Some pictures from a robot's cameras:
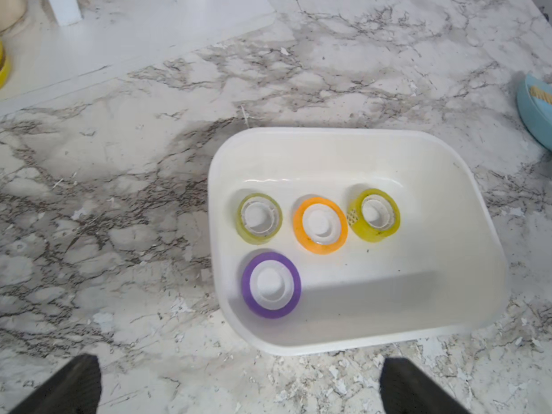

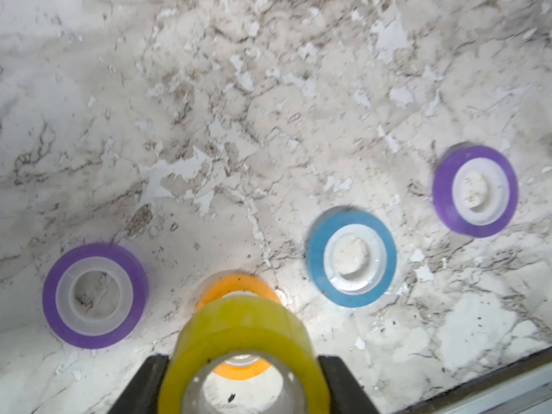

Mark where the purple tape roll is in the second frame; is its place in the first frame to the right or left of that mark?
right
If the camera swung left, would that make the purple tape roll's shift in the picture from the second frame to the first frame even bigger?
yes
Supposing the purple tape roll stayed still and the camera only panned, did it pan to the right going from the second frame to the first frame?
no
